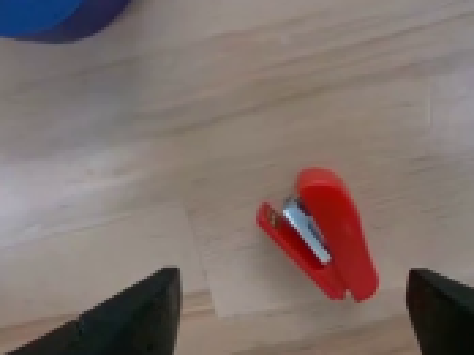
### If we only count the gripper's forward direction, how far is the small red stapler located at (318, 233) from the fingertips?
1.2 centimetres

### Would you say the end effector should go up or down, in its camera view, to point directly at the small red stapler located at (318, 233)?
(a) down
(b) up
(b)

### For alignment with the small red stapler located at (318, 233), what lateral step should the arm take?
0.8 centimetres to the right

